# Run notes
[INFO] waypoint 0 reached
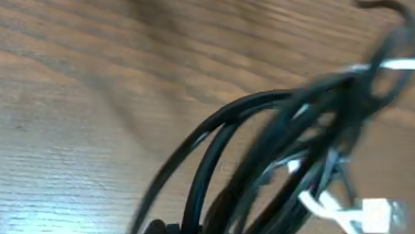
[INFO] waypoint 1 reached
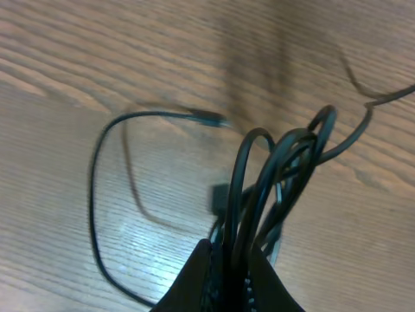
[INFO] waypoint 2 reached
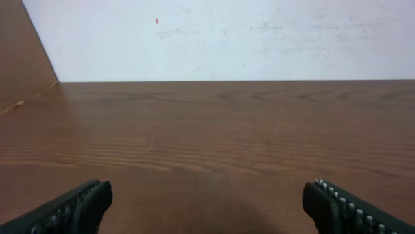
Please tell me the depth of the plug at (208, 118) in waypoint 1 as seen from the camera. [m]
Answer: 0.265
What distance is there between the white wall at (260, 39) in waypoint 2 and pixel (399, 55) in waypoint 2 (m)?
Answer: 0.369
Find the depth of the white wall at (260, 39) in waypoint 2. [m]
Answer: 0.556
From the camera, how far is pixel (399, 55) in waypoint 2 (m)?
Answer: 0.550
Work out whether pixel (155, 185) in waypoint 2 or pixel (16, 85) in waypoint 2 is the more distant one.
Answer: pixel (16, 85) in waypoint 2
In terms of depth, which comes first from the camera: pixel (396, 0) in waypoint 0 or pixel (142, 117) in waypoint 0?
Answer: pixel (142, 117) in waypoint 0
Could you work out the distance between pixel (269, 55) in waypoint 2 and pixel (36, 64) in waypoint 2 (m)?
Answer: 0.660
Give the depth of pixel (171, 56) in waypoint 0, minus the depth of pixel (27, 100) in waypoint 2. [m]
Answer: -0.288
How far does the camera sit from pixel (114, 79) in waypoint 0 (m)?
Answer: 0.262
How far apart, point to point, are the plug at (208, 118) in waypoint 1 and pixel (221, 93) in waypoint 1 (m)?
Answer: 0.027
